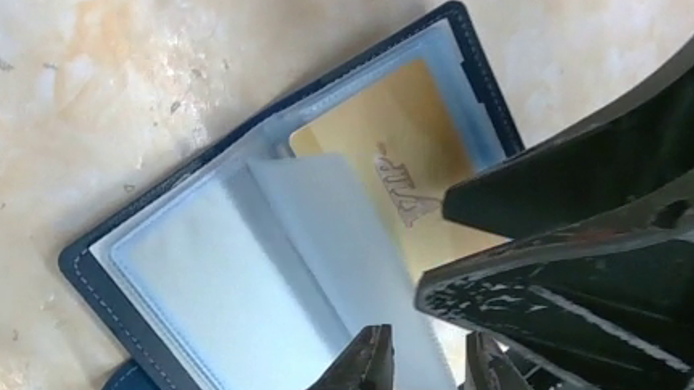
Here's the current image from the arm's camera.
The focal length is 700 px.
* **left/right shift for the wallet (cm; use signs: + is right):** -5
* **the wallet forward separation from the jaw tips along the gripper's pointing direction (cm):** 7
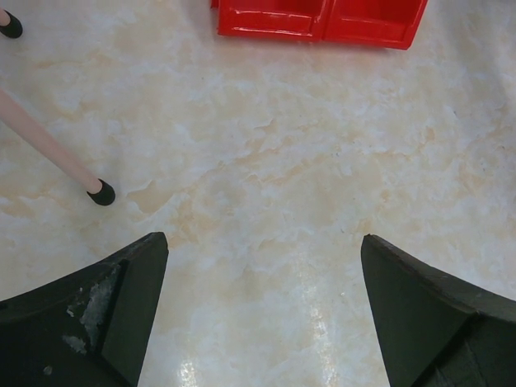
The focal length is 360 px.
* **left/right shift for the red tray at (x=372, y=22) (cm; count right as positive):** +13
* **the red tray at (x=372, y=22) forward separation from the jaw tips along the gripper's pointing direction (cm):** 34
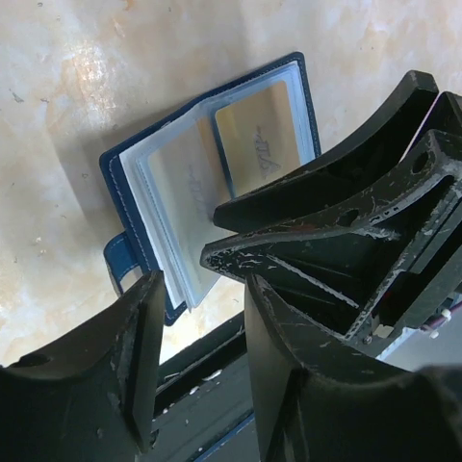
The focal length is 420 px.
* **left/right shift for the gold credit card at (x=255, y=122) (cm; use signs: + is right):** +3
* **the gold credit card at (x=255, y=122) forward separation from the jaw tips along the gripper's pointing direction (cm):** 12
